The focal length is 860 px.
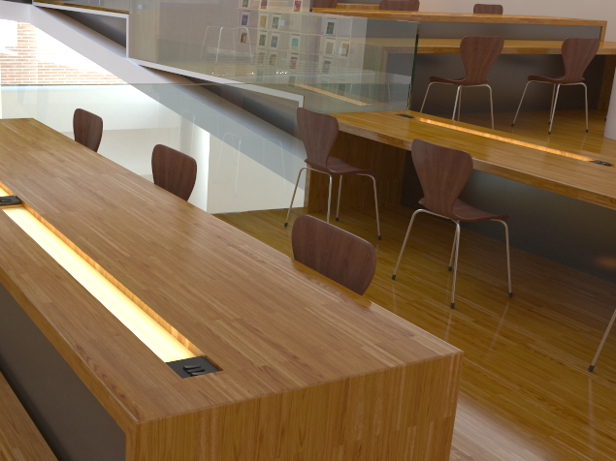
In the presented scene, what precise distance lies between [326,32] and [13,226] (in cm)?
400

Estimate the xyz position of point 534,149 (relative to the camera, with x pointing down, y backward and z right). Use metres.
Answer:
(-0.40, -4.43, 1.13)

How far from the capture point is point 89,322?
1856 millimetres

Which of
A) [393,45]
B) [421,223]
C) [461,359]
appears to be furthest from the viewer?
[393,45]

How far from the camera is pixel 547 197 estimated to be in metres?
4.68

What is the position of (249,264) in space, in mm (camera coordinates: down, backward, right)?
(94, -2331, -159)

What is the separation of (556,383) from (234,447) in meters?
1.92

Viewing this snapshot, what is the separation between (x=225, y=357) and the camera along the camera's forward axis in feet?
5.71

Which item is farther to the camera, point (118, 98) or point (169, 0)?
point (169, 0)

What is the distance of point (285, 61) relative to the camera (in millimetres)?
6534

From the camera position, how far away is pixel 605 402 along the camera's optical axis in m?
3.08

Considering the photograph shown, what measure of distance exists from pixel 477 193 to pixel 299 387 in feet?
11.9

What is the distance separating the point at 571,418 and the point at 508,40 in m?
4.97

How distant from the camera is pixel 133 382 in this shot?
160 centimetres

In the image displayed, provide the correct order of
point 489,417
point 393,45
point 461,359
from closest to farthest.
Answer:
point 461,359
point 489,417
point 393,45

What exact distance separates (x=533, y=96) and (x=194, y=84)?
3882mm

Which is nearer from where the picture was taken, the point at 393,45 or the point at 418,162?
the point at 418,162

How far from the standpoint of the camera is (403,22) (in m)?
5.54

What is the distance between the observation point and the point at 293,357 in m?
1.77

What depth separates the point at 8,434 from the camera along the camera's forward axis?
6.45ft

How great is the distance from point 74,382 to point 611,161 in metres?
3.21

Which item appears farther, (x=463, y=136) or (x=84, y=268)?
(x=463, y=136)

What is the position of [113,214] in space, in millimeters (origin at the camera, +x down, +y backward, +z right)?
(-52, -2716, -621)
